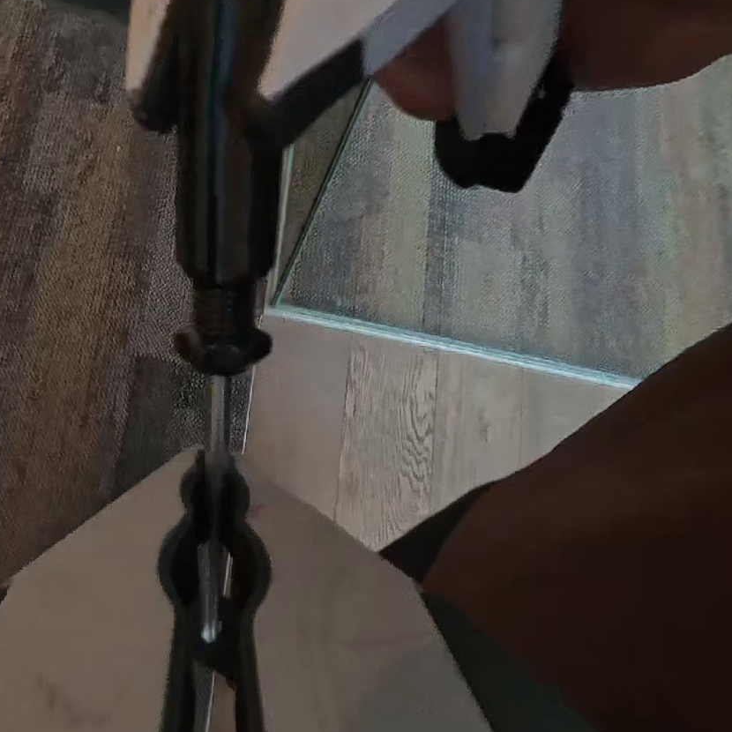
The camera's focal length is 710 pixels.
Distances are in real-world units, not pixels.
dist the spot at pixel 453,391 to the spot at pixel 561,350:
26 cm
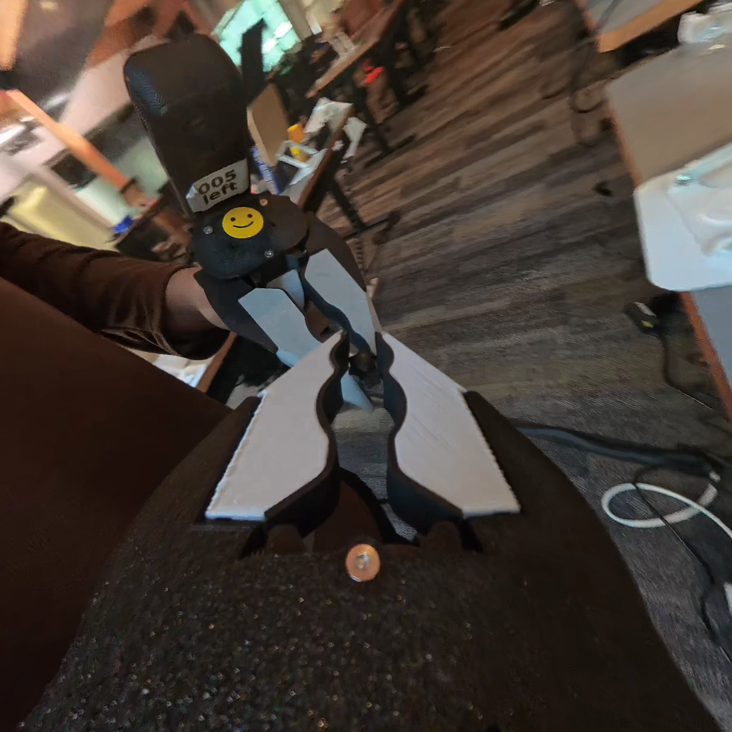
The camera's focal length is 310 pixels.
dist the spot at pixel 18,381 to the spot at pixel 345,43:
360 cm
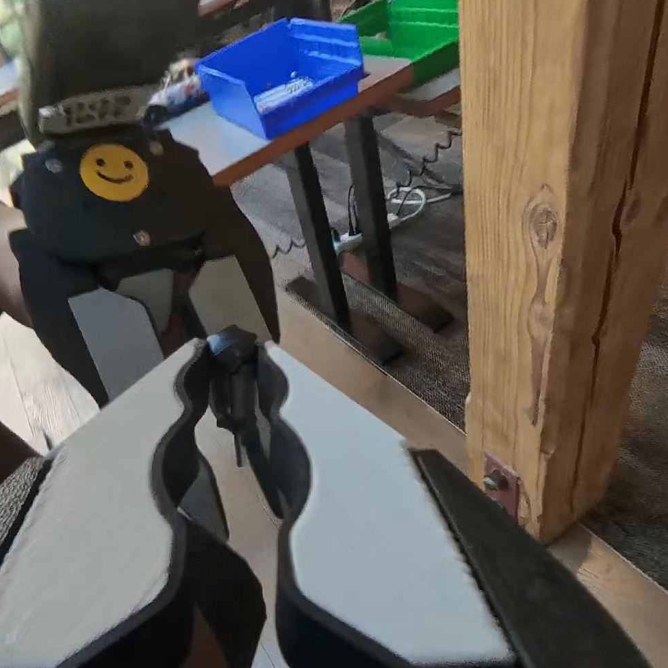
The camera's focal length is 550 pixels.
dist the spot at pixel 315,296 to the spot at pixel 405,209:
57 cm
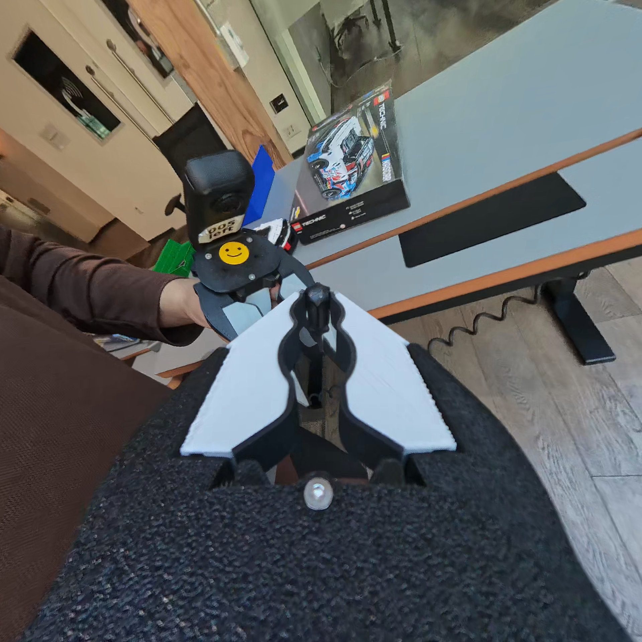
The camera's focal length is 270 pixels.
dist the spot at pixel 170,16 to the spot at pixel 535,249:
138 cm
